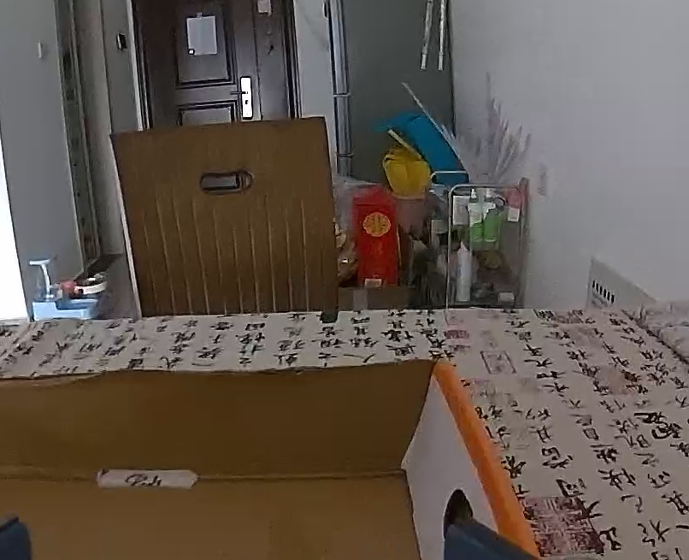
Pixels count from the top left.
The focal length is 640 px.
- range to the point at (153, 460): 33.3 cm
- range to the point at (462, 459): 25.6 cm
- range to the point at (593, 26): 136.8 cm
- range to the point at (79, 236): 333.6 cm
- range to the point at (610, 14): 126.6 cm
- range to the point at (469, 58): 257.7 cm
